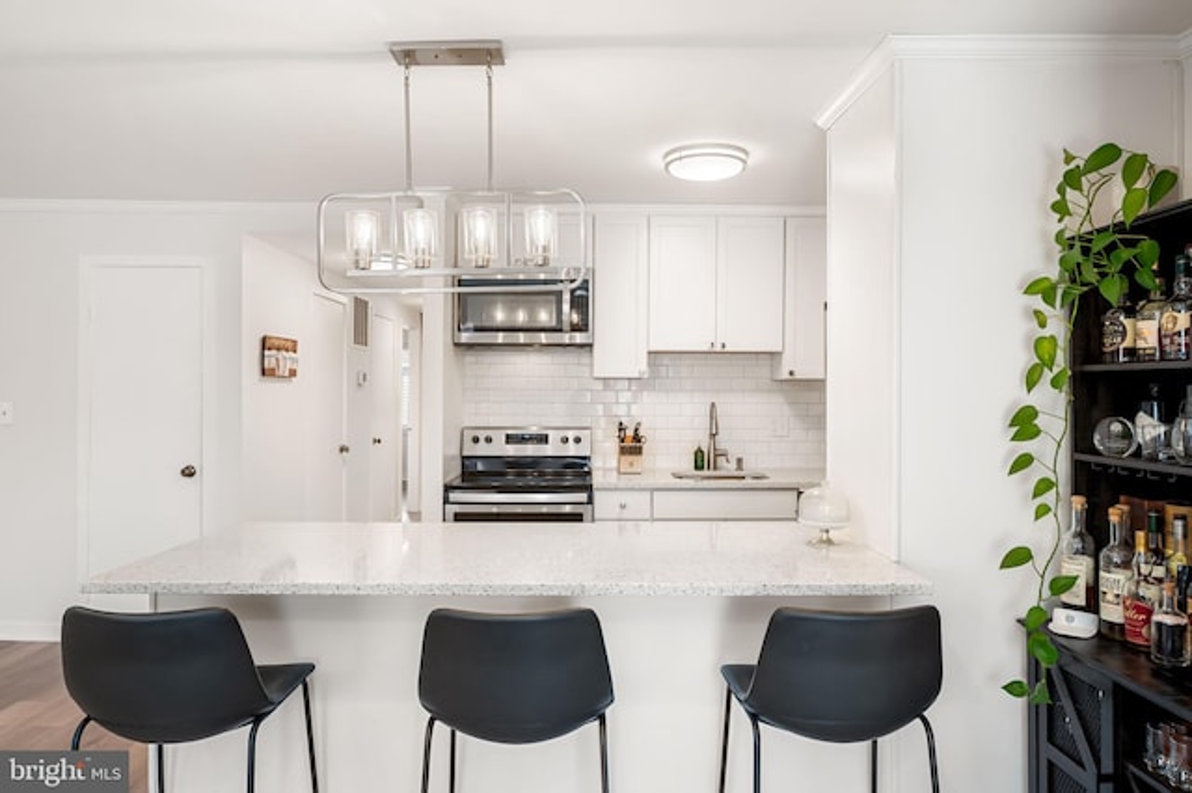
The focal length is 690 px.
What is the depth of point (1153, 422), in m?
1.75
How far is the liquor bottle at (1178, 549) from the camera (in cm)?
165.5
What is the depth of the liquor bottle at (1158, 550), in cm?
170.0
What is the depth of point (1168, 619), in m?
1.60
